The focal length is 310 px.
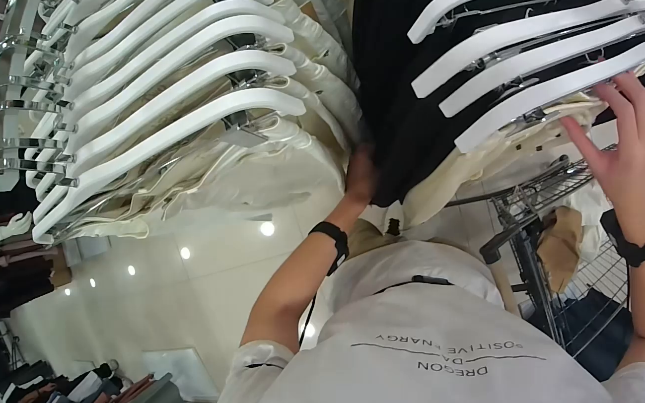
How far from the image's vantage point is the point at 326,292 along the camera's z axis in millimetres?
584

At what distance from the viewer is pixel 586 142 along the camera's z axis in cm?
21.6

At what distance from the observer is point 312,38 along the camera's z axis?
0.931ft

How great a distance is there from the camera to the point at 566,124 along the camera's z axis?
227mm

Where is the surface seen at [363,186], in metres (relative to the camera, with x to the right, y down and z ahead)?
(0.078, -0.028, 0.583)

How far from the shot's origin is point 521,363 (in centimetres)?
20.6

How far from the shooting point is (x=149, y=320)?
6.889 feet

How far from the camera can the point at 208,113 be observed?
0.586ft

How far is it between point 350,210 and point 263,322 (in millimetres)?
253

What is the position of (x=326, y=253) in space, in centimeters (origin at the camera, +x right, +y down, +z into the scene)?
(0.7, 8.6, 50.8)

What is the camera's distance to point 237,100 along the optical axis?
179 millimetres

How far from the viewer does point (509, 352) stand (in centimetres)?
22.4

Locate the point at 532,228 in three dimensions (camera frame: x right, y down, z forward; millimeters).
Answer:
(665, 87, 803)
